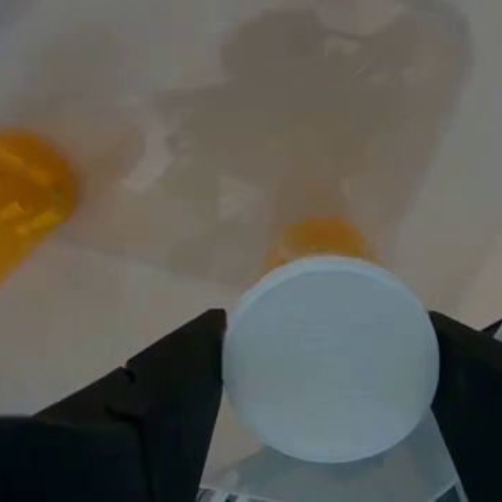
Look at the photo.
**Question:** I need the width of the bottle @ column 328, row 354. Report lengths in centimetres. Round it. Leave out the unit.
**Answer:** 4

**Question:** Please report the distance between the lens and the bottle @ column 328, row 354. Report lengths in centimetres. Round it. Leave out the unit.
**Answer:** 9

